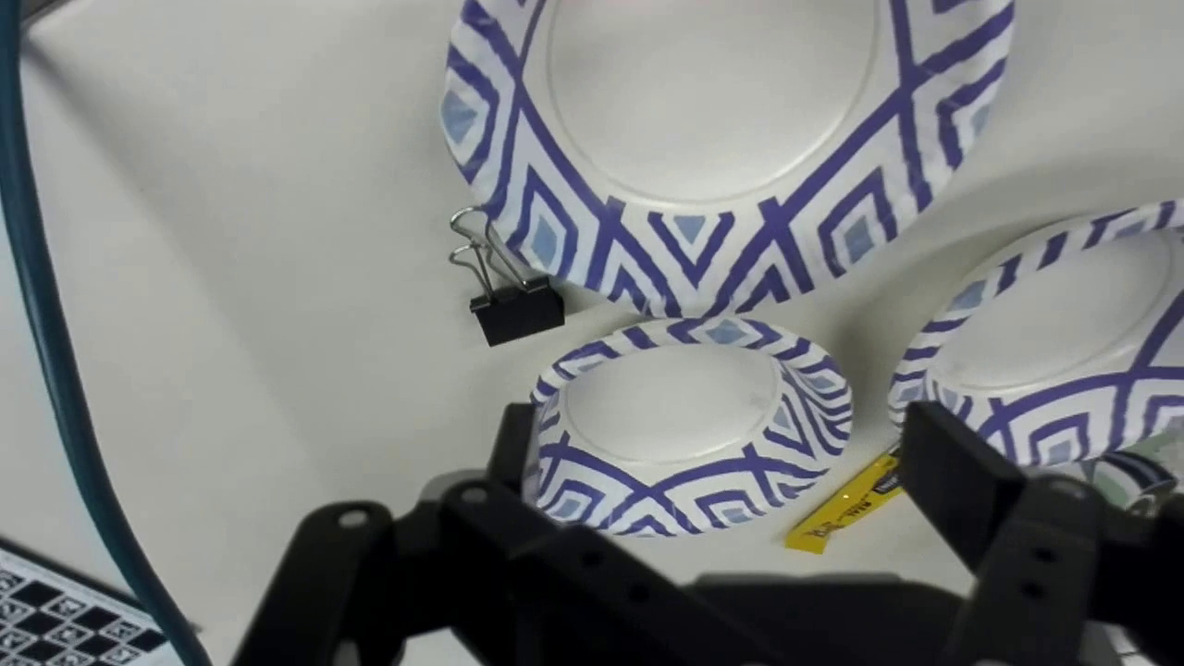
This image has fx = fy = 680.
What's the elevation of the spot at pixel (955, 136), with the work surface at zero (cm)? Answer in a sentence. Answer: Relative to the work surface, the height of the spot at pixel (955, 136) is 3.5 centimetres.
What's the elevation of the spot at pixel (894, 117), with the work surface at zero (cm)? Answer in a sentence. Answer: The spot at pixel (894, 117) is 1.9 centimetres above the work surface.
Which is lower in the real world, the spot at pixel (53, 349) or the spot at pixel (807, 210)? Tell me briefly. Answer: The one that's lower is the spot at pixel (807, 210).
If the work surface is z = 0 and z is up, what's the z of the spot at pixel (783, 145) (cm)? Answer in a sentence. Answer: Measured up from the work surface, the spot at pixel (783, 145) is at 0.0 centimetres.
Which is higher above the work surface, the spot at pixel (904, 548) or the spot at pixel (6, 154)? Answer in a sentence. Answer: Of the spot at pixel (904, 548) and the spot at pixel (6, 154), the spot at pixel (6, 154) is higher.
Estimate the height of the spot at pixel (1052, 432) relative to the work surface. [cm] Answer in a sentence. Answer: The spot at pixel (1052, 432) is 3.0 centimetres above the work surface.
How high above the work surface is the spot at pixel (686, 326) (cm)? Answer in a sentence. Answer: Measured up from the work surface, the spot at pixel (686, 326) is at 3.4 centimetres.
